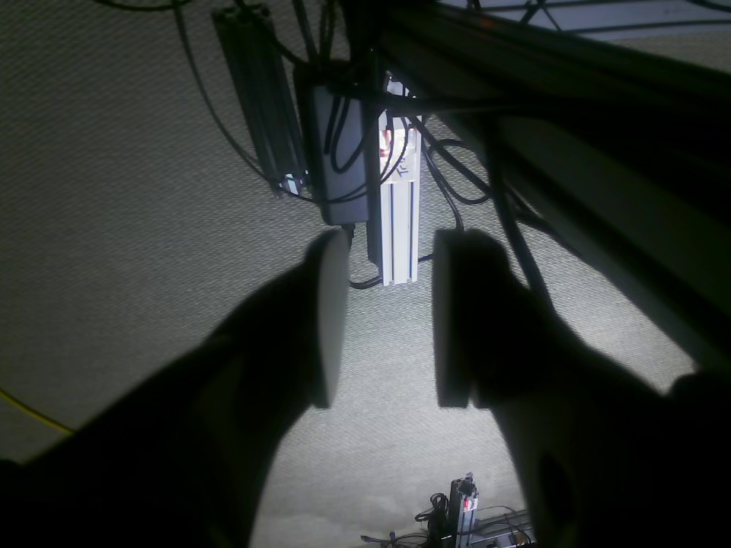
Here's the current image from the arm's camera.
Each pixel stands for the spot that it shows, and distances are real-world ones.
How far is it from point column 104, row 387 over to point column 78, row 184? roughly 44.3 centimetres
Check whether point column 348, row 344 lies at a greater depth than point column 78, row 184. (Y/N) Y
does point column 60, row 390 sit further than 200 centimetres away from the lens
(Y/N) N
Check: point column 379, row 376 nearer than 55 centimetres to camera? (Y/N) N
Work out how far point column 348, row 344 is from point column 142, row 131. roughly 53.3 centimetres
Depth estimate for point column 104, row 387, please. roughly 87.3 centimetres
